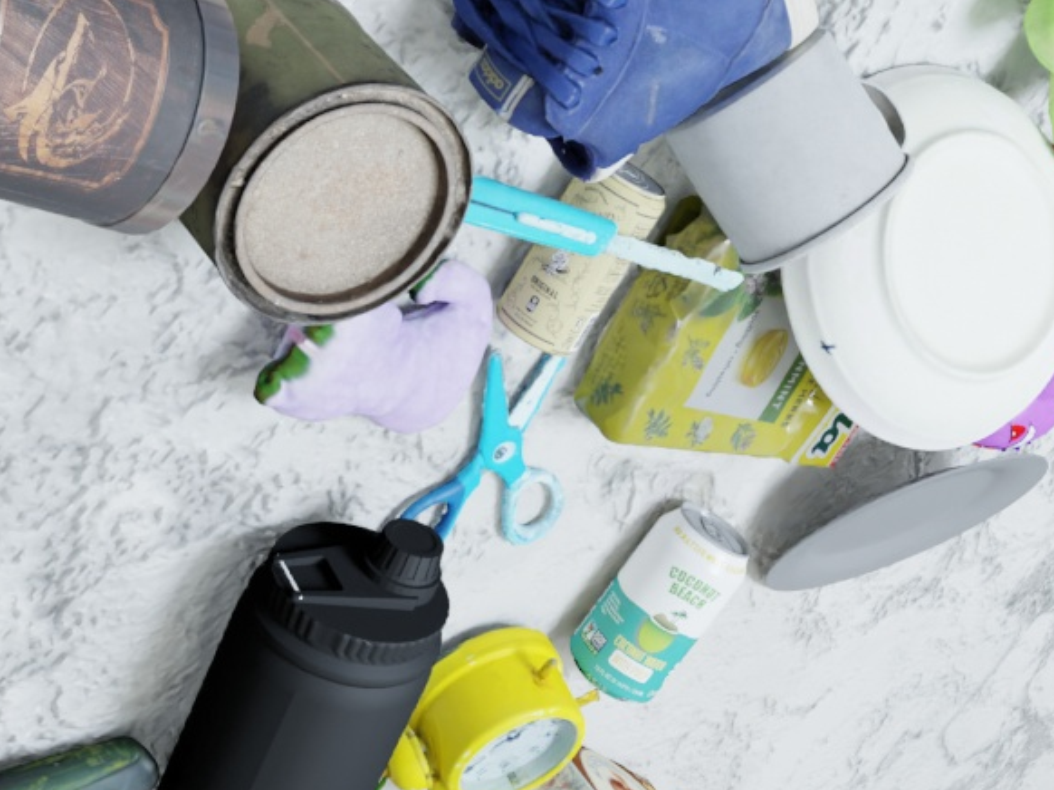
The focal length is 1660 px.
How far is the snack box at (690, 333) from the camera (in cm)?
80.1
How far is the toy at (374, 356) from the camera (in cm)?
64.9
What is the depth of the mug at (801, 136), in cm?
68.8
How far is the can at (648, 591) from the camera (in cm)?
87.1
